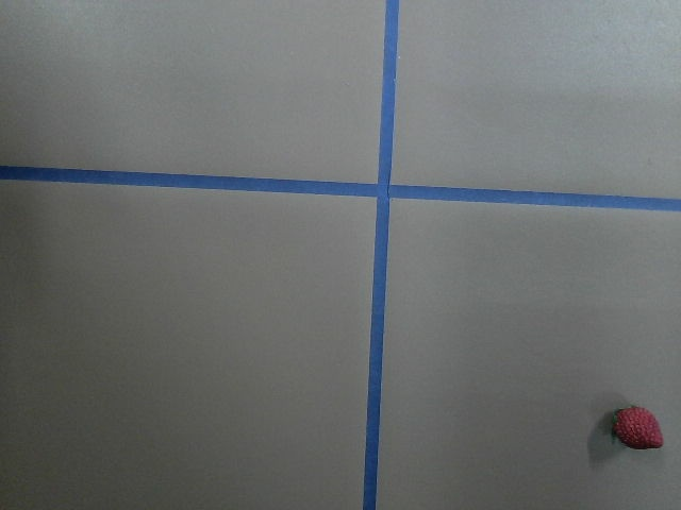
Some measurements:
Say how far the point at (604, 45) is from the point at (524, 479).
A) 13.4 in B) 23.1 in
Answer: A
For this image, is the point at (397, 347) less than 28 in away from the camera?
A) No B) Yes
Answer: B
Between the point at (397, 347) and the point at (377, 104), how far is it?
A) 4.7 in B) 3.0 in C) 7.3 in D) 1.9 in
Answer: C
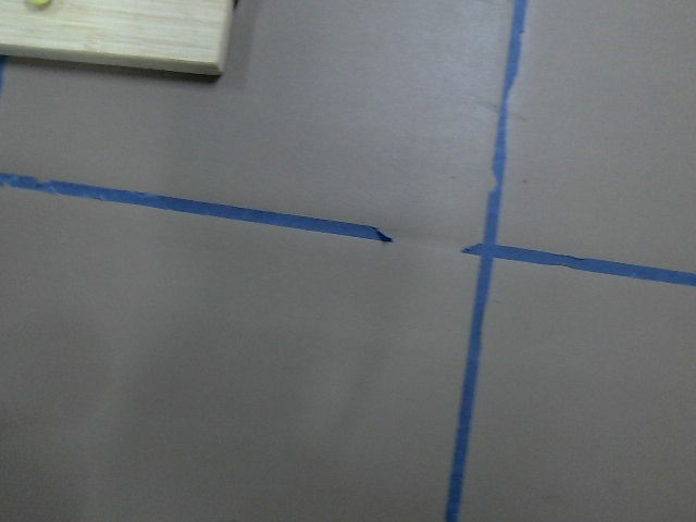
Say how far the point at (425, 126) is from the point at (59, 444).
A) 14.1 in B) 21.1 in C) 9.4 in
Answer: A
For this image, is the point at (586, 285) less than 8 in away from the camera?
A) Yes B) No
Answer: B
Between the point at (543, 212) and the point at (586, 285), how far is it?
A) 2.5 in B) 1.2 in C) 3.6 in D) 1.7 in
Answer: A
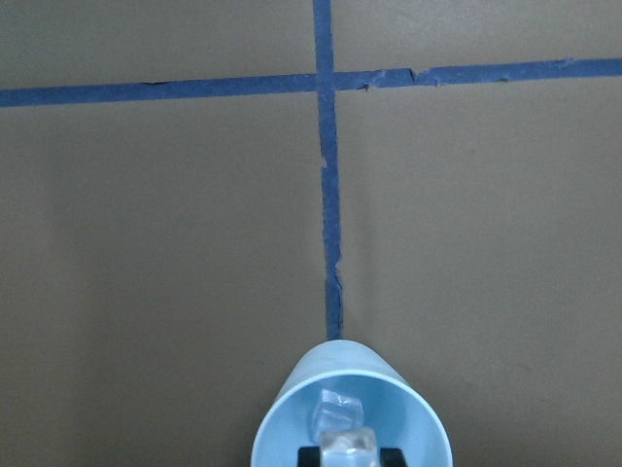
Say how far the point at (375, 165) is from the point at (183, 242).
A) 1.8 in B) 4.6 in C) 2.9 in
Answer: B
For this image, is the point at (67, 364) less than 24 in away from the camera?
A) Yes B) No
Answer: A
Between the point at (278, 301) and the point at (67, 364), how far is it?
A) 5.0 in B) 10.5 in
Answer: A
